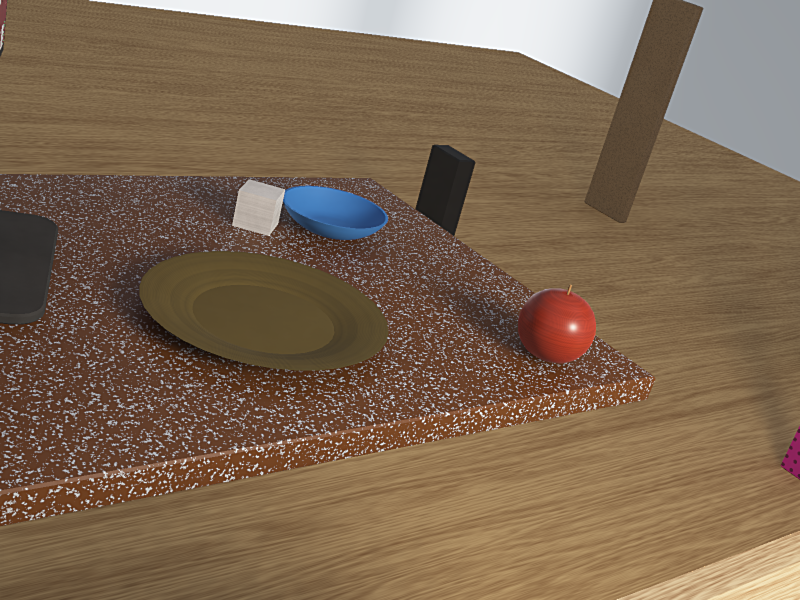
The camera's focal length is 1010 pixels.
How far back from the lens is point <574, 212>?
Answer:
about 397 cm
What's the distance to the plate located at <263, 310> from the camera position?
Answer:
about 97 cm
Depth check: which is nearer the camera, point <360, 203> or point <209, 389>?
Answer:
point <209, 389>
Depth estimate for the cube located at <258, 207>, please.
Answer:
about 114 cm
